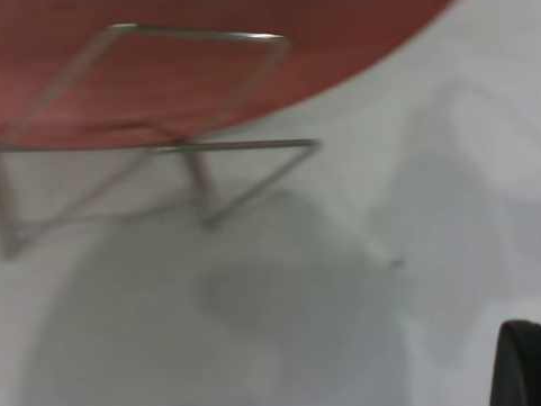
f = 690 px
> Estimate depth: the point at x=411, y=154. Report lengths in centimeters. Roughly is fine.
24
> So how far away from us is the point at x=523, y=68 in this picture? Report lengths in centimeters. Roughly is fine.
27
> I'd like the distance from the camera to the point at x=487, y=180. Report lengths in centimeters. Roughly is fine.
25
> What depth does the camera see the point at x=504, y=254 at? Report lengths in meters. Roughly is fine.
0.25
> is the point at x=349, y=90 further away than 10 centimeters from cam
Yes.
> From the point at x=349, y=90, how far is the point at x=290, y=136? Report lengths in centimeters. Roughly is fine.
3
